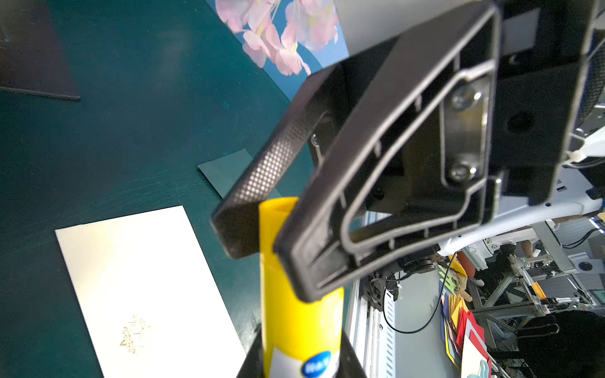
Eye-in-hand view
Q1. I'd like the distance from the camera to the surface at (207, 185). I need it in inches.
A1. 11.8 in.

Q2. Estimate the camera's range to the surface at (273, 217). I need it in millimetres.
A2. 60 mm.

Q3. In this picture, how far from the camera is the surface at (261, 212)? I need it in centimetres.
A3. 6.3 cm.

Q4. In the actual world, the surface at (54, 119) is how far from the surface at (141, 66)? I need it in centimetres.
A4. 14.3 cm.

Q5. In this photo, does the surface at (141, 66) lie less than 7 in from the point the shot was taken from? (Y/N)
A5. N.

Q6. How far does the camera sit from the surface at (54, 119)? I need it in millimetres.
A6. 219 mm.

